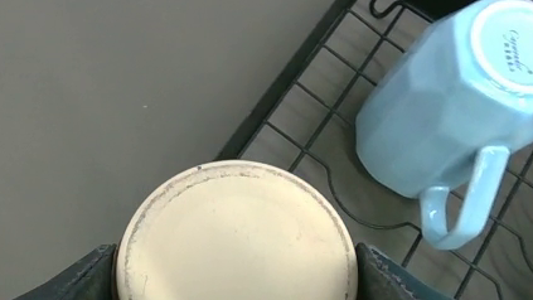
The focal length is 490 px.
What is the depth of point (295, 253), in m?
0.128
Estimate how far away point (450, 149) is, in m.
0.244
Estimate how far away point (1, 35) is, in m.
0.352
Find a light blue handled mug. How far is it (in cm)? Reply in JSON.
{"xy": [492, 75], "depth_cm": 21.1}
